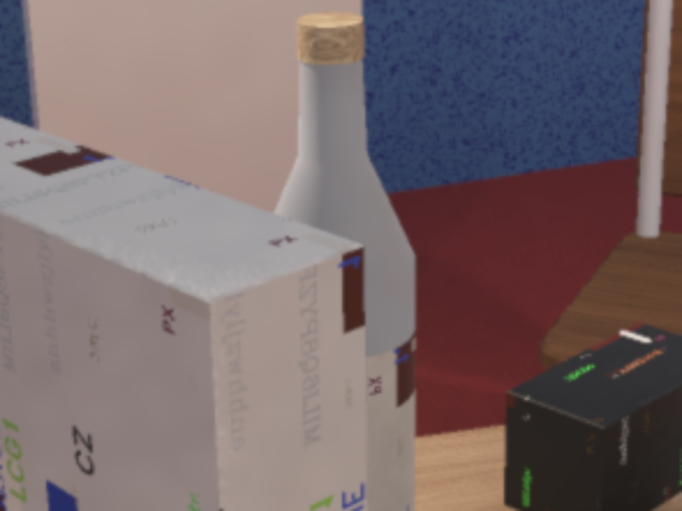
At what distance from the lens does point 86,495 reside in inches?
19.44

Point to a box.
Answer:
(618, 428)

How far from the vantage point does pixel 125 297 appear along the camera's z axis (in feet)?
1.464

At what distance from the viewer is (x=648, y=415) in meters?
0.869

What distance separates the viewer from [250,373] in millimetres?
435
